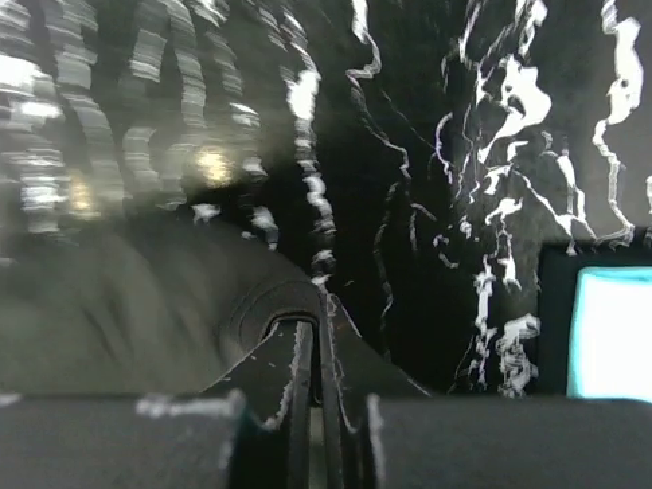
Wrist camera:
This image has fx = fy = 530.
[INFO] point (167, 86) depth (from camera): 32.3 centimetres.
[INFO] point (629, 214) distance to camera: 30.3 centimetres.
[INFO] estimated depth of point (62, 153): 34.6 centimetres.
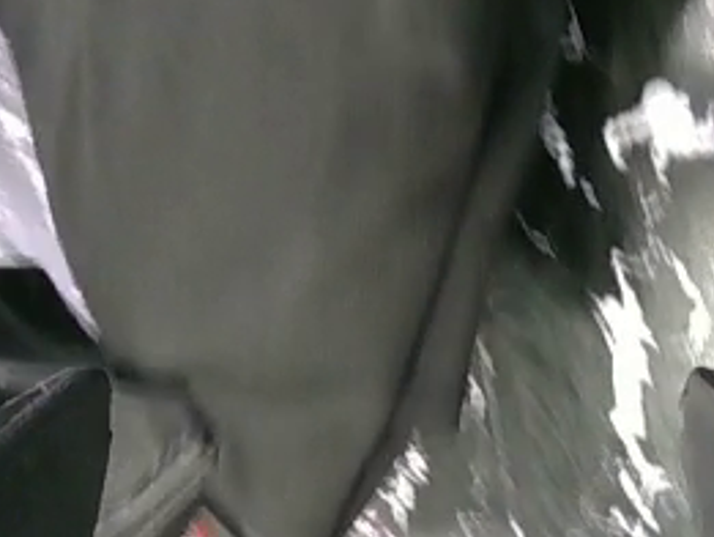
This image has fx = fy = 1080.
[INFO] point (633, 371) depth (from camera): 18.9 centimetres.
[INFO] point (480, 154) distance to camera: 16.3 centimetres.
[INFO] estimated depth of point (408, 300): 18.2 centimetres.
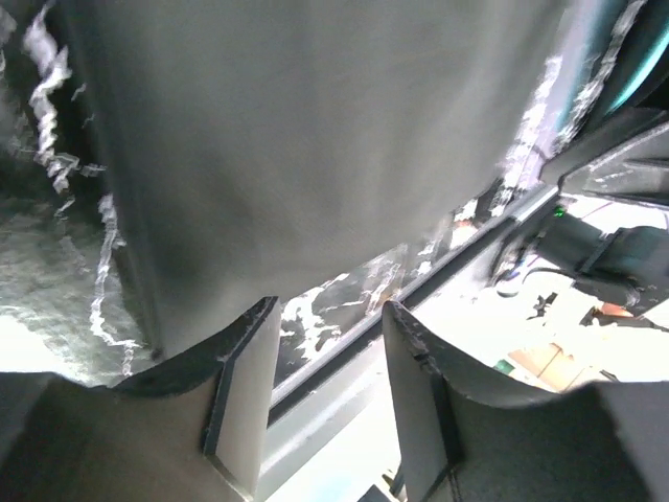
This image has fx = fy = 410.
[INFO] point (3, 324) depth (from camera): 11.2 centimetres.
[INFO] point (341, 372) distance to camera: 31.3 centimetres.
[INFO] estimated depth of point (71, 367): 13.6 centimetres.
